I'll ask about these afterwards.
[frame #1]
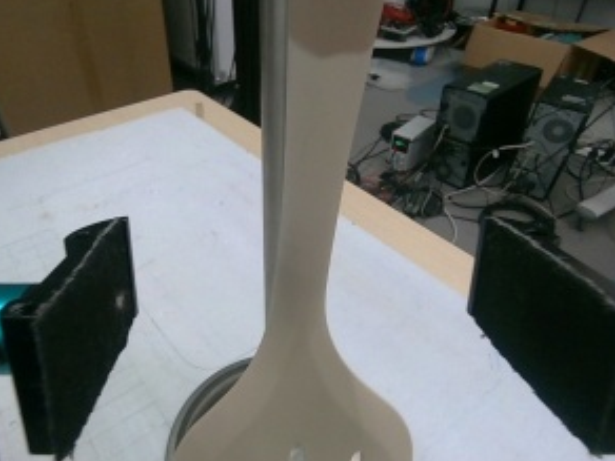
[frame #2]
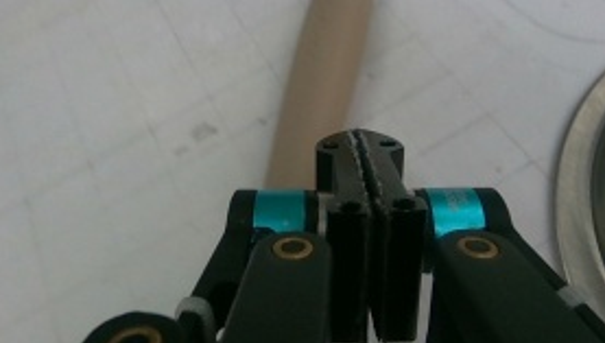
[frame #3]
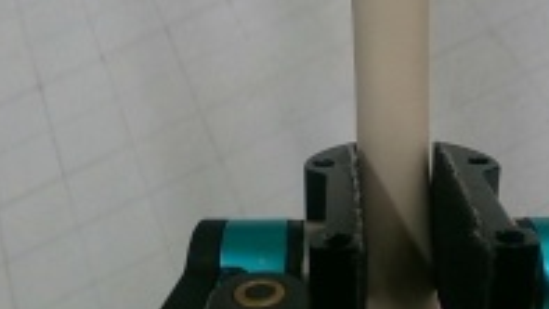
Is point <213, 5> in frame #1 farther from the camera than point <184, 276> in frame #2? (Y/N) Y.
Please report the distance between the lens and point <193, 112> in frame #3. 0.20 metres.
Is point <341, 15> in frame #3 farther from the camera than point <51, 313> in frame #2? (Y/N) Y.
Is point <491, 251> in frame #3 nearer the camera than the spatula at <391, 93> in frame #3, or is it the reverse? Point <491, 251> in frame #3.
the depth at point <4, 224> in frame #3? 0.20 metres.
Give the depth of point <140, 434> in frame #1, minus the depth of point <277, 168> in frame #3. 0.11 metres.
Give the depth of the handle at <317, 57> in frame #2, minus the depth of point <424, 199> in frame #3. 0.04 metres.
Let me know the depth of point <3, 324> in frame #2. 0.14 metres.
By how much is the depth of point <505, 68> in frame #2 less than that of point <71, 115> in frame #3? 0.07 metres.
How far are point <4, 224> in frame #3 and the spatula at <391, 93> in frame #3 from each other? 0.15 metres.
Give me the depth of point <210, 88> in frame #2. 0.16 metres.
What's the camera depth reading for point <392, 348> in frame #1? 0.36 metres.
